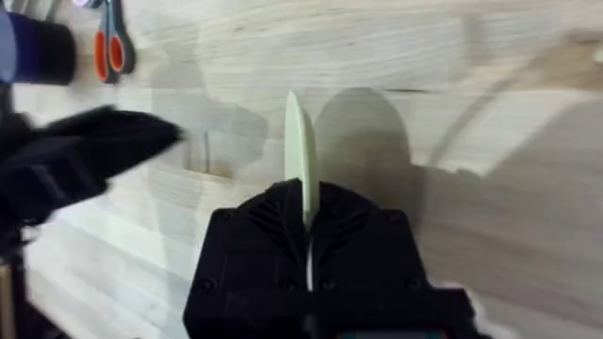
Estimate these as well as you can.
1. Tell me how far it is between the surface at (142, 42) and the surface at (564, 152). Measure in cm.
Estimated: 43.3 cm.
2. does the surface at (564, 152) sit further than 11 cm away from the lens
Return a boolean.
true
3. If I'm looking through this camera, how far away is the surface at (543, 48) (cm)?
It's 19.5 cm away.
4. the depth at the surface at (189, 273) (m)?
The camera is 0.413 m from the surface at (189, 273).
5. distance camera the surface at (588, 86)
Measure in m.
Roughly 0.186 m.
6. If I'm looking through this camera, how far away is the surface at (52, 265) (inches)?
About 25.8 in.
